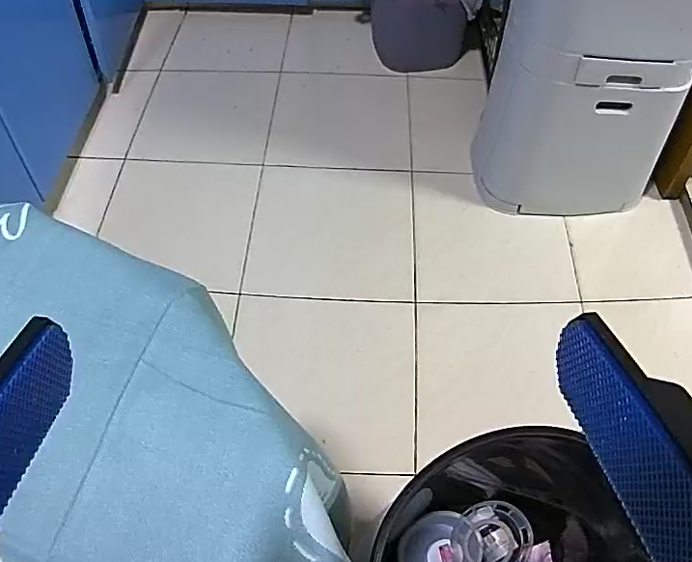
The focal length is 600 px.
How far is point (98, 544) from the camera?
24.5cm

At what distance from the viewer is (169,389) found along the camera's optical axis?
290mm

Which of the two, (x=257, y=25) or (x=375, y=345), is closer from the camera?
(x=375, y=345)

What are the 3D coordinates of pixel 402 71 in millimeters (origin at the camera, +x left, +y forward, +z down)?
(-137, 1329, -484)

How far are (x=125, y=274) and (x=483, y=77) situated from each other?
1194 mm

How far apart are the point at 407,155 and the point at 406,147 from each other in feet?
0.076

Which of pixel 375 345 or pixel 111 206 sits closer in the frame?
pixel 375 345

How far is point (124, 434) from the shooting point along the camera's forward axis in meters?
0.276

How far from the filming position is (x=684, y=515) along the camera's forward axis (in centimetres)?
7.2

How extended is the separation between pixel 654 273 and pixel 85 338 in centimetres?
103.4

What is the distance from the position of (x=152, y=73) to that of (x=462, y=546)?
1227 millimetres

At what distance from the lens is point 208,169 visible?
1.161 meters

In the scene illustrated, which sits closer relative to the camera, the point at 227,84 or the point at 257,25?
the point at 227,84

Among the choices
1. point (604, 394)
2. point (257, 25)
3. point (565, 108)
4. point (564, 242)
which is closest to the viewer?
point (604, 394)

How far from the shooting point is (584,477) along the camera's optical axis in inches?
18.17

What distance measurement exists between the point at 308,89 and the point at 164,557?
119.0 cm

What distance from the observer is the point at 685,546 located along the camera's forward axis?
0.070 meters

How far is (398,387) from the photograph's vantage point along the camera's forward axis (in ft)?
3.050

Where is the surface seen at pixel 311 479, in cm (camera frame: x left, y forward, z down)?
(1.5, 27.3, 9.5)

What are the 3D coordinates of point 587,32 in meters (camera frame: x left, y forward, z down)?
(-0.359, 0.762, -0.346)

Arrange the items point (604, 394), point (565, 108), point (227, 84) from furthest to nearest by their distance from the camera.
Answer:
point (227, 84), point (565, 108), point (604, 394)

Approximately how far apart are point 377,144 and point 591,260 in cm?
49.2

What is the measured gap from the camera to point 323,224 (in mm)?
1097
